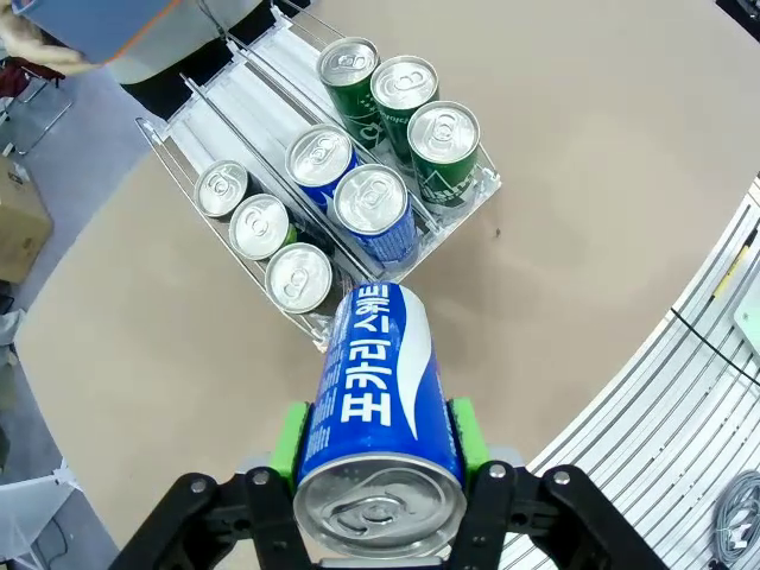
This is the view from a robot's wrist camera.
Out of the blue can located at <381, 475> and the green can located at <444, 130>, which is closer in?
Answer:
The blue can.
